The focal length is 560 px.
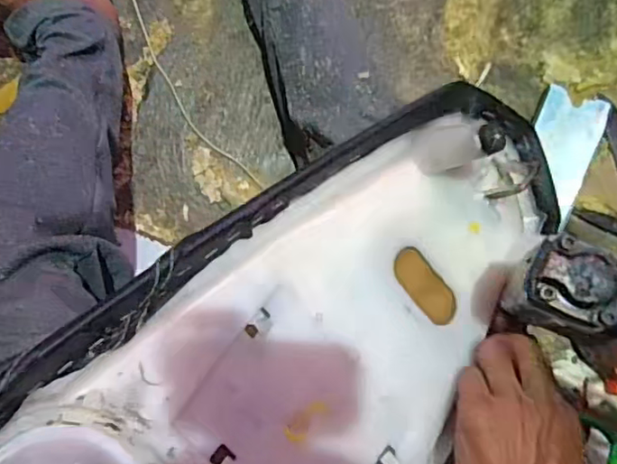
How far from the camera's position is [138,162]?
67.7cm

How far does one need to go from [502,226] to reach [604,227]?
0.314 metres

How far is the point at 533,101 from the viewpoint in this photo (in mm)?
714

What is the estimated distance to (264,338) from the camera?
36.2cm

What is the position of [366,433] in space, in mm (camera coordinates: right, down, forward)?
(37, 137, 397)

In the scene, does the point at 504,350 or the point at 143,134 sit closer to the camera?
the point at 504,350

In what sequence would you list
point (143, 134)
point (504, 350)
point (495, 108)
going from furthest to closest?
point (143, 134) > point (495, 108) > point (504, 350)

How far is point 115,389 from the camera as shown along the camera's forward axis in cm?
30.6

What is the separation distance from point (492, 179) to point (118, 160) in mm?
432

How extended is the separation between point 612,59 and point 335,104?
1.222 ft

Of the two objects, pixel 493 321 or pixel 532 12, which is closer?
pixel 493 321

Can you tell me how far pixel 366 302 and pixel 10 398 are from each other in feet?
0.779

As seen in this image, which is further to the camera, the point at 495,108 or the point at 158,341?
the point at 495,108

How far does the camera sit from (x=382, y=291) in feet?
1.353

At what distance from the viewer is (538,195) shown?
1.621 feet

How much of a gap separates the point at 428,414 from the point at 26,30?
0.518m

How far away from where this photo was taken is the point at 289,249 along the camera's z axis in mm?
376

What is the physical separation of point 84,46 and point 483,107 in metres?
0.387

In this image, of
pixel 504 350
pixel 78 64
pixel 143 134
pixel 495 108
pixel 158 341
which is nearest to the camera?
pixel 158 341

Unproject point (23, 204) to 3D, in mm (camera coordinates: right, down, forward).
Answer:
(-209, -20, 382)

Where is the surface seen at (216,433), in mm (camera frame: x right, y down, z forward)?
(-57, 121, 335)

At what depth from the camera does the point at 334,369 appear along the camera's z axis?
390 mm

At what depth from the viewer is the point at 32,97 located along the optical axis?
488 mm
